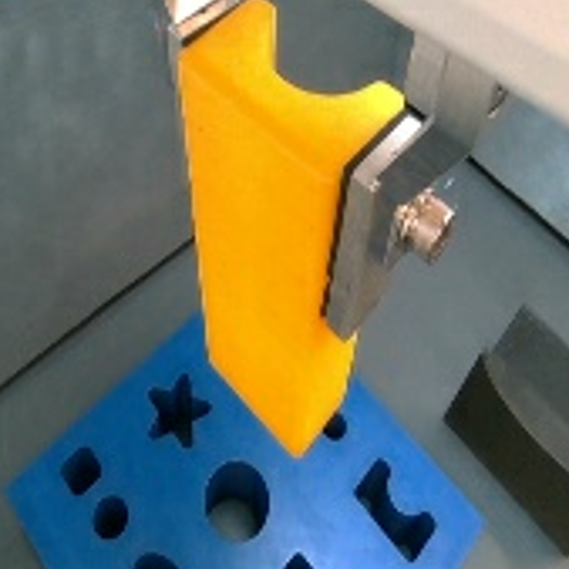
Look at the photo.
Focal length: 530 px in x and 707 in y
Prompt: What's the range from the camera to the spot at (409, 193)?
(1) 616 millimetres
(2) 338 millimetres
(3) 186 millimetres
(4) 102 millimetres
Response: 4

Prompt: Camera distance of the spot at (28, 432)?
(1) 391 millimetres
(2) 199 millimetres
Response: 1

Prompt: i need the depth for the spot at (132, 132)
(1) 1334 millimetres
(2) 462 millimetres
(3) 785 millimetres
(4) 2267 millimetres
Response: 2

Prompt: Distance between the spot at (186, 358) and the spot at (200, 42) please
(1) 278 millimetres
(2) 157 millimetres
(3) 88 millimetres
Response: 1

